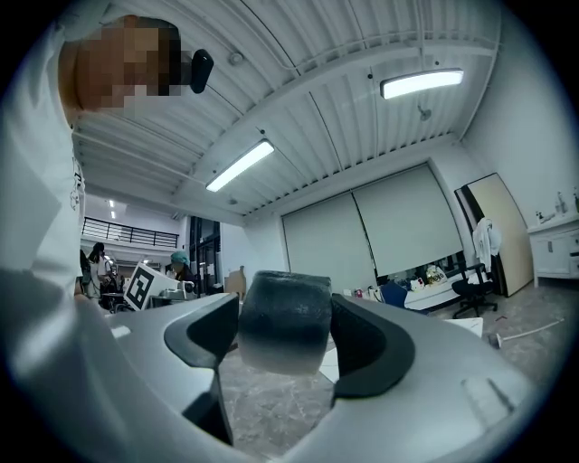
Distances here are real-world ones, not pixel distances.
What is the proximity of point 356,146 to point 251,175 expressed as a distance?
1958mm

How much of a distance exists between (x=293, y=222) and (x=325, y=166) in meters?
1.506

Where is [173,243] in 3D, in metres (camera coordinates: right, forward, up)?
(-6.958, 6.951, -0.933)

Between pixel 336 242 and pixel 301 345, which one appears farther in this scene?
pixel 336 242

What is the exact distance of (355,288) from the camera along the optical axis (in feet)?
7.933

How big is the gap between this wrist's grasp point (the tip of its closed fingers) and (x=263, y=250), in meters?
3.496

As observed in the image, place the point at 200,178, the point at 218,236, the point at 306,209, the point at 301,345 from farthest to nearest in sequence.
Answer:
the point at 218,236 → the point at 306,209 → the point at 200,178 → the point at 301,345

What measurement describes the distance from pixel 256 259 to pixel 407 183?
3.949 m

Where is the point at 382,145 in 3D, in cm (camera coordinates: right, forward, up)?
(173.1, 196.7, 151.8)

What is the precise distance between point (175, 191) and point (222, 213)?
50.85 inches

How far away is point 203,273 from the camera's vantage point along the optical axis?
215.56 inches

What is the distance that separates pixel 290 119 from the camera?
1454mm

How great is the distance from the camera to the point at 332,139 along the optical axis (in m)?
1.835

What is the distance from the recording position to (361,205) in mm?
2623

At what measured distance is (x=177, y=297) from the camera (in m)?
0.177

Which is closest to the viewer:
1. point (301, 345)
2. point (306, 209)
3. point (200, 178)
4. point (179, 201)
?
point (301, 345)

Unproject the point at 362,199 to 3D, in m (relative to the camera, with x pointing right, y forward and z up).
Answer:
(1.577, 2.627, 0.611)

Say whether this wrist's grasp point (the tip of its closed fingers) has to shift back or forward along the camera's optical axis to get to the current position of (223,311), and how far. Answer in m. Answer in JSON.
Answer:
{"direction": "back", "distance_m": 0.028}

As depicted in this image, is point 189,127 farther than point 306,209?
No

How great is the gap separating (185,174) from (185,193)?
1.223 feet

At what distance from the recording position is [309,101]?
1.237 metres

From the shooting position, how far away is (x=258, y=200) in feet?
10.763

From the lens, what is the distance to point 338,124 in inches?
61.84

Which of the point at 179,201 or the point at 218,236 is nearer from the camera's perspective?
the point at 179,201

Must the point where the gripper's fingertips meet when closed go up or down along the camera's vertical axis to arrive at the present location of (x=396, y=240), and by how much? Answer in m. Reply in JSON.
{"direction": "down", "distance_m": 0.181}

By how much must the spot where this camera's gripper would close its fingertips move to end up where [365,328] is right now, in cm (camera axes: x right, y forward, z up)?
(5.2, -4.5, -0.4)

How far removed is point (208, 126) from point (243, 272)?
11.548 ft
